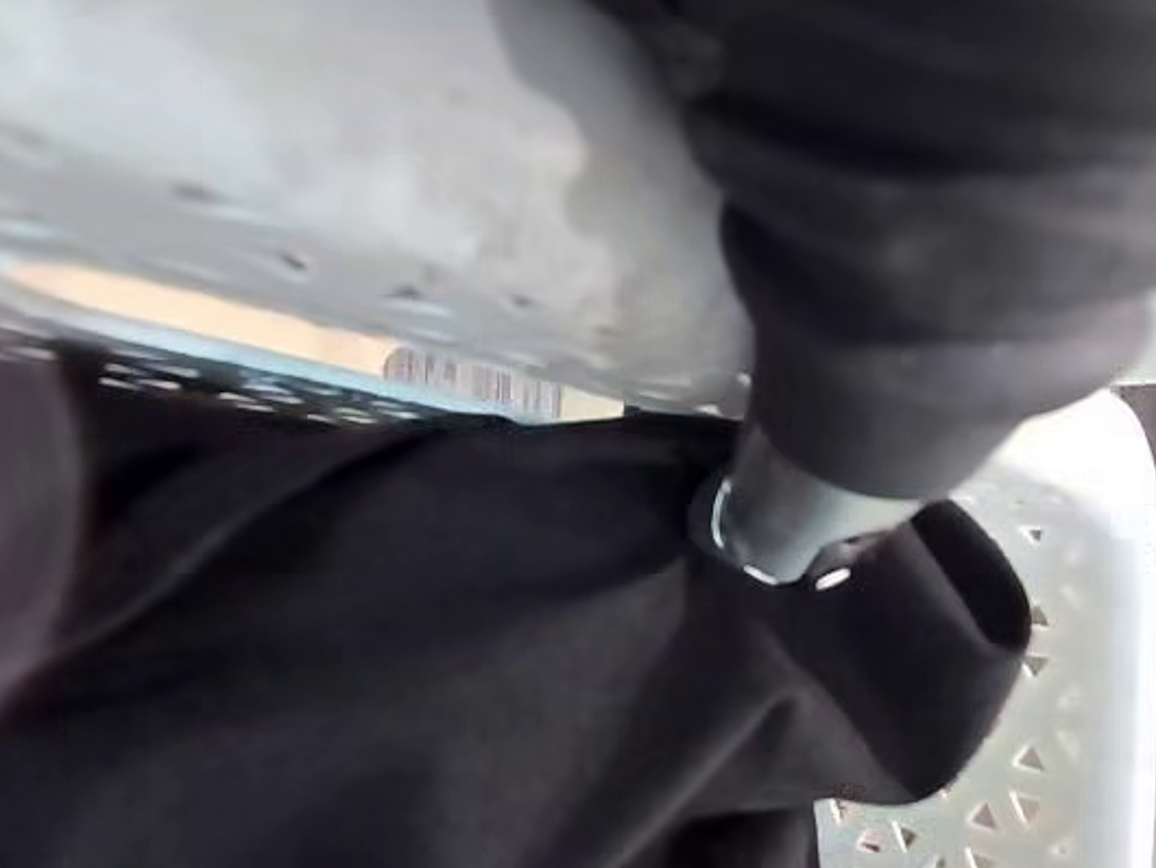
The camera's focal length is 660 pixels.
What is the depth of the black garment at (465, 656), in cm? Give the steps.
True size ≈ 12.9 cm
Edge pixels: (62, 656), (1019, 656)
Size in pixels = 1019 - 62 = 957 px
Depth = focal length · true size / size in pixels = 660 · 12.9 / 957 = 8.9 cm
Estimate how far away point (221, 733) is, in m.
0.082
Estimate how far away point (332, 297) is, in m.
0.061
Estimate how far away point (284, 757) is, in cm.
8.3
